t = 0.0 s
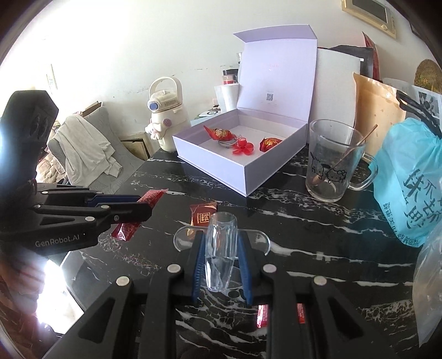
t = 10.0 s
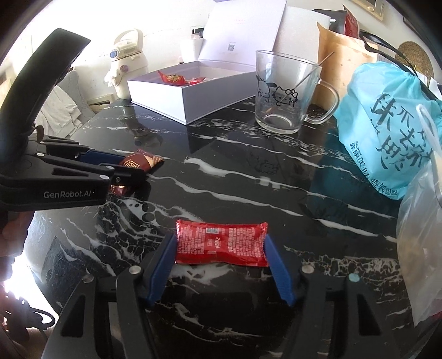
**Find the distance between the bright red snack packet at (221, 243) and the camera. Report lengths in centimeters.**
11.7

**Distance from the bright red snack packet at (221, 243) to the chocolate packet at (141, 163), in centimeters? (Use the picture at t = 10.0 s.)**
12.2

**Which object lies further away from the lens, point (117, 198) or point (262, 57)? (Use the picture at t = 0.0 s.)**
point (262, 57)

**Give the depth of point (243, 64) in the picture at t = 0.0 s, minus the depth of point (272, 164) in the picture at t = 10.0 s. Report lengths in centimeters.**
20.9

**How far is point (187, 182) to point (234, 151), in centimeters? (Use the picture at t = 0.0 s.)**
12.8

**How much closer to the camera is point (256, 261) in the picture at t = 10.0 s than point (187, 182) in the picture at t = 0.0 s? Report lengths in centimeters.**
21.3

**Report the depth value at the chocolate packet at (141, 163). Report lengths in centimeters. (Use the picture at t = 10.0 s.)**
17.0

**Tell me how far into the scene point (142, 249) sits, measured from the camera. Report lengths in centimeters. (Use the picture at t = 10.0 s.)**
12.1

